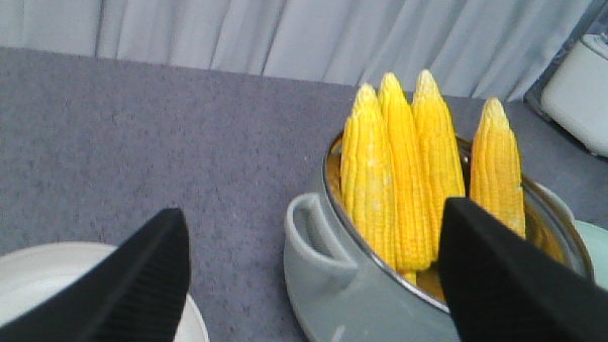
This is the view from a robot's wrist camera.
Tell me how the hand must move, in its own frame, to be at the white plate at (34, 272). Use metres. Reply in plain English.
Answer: In the tool frame, the white plate at (34, 272) is offset from the fingertips by 0.209 meters to the left, 0.188 meters down and 0.216 meters forward.
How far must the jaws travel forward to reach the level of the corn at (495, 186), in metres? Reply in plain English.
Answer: The approach depth from the fingertips to the corn at (495, 186) is about 0.305 meters.
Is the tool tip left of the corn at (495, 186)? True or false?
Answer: true
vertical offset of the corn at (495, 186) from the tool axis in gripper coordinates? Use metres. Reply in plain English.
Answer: For the arm to point straight at the corn at (495, 186), its up/down shift in the gripper's frame is 0.167 meters down.
